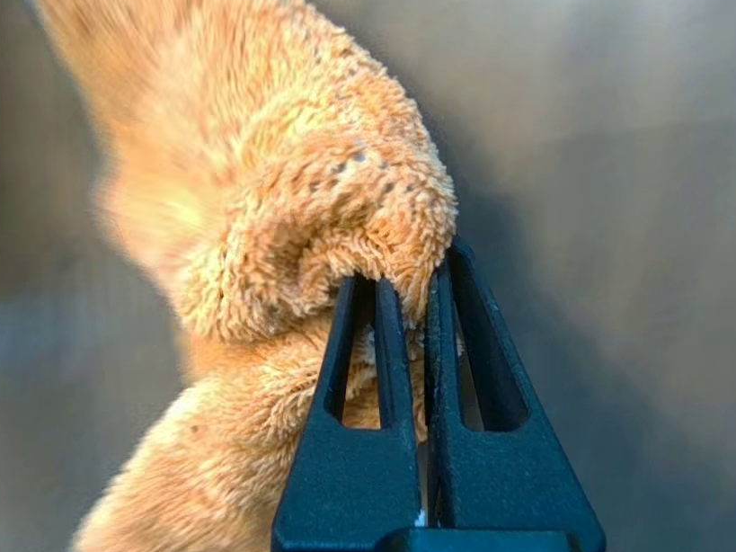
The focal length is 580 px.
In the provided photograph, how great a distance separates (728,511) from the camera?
14.4 cm

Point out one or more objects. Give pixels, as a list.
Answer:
- cloth (270, 175)

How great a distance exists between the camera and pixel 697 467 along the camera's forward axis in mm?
144

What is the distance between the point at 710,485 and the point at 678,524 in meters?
0.017

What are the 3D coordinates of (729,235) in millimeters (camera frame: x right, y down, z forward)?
(75, -8, 120)

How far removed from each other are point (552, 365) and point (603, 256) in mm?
35

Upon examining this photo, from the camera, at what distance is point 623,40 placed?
0.117 metres

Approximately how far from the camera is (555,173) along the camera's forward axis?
5.36 inches

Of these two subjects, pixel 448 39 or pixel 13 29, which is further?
pixel 13 29

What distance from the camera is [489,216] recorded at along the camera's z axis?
0.494 ft

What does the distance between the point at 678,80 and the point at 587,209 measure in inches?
1.30

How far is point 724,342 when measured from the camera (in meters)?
0.129

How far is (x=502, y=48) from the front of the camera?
0.433 feet

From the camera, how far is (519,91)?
134mm

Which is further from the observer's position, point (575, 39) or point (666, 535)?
point (666, 535)

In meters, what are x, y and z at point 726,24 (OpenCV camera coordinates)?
(0.066, -0.047, 0.107)
